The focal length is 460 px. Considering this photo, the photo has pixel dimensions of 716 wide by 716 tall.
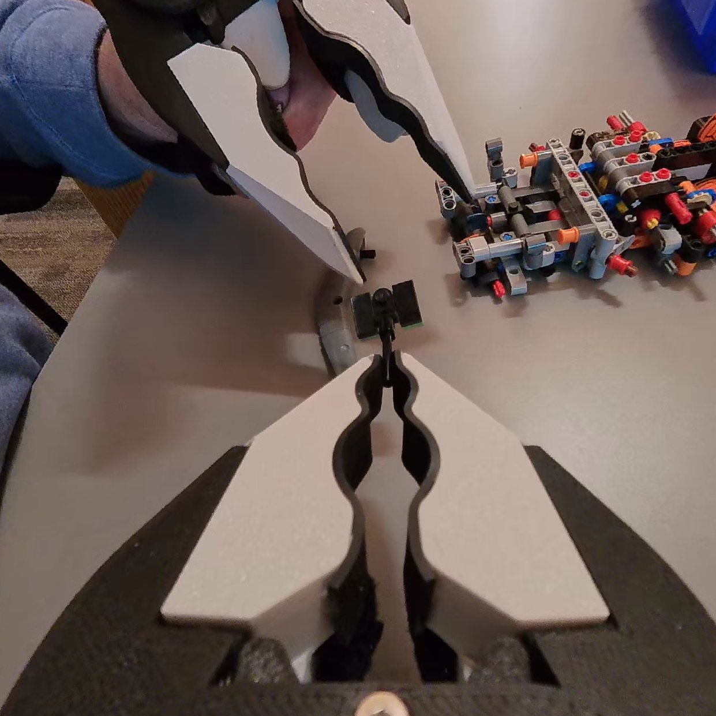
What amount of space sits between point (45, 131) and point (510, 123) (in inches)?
11.41

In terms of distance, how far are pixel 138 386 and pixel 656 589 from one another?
239mm

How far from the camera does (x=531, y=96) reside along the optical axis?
0.349 meters

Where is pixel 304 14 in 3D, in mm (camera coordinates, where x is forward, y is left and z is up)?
(185, 18, 123)

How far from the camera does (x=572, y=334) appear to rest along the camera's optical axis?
217 millimetres

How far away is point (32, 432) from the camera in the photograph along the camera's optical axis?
237mm

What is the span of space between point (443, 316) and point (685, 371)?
112 mm

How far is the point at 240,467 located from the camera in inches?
3.48

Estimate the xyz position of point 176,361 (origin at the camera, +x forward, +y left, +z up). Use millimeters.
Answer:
(250, 93, -5)

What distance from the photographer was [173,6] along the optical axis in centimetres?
18.0

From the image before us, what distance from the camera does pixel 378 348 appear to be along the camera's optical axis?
0.233 metres

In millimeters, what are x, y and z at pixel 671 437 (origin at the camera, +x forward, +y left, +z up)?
(178, -128, -34)

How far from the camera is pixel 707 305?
0.214 metres

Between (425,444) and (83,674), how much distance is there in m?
0.066

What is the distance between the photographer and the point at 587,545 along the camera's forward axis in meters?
0.069

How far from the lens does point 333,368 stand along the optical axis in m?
0.225
